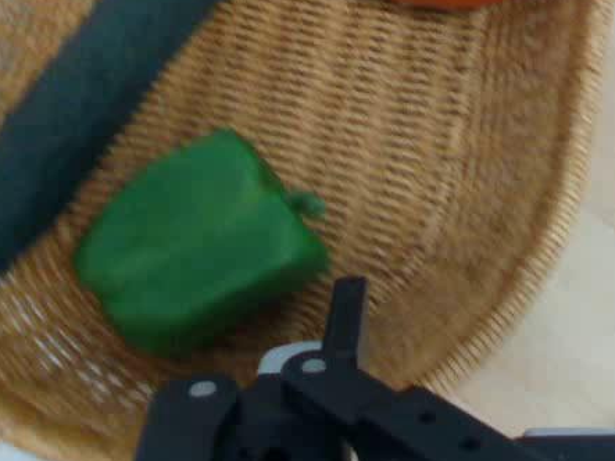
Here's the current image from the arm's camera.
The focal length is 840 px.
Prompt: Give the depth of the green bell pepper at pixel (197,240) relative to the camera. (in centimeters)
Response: Approximately 28.7cm.

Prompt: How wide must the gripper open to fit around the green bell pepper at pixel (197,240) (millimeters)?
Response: Approximately 76mm.

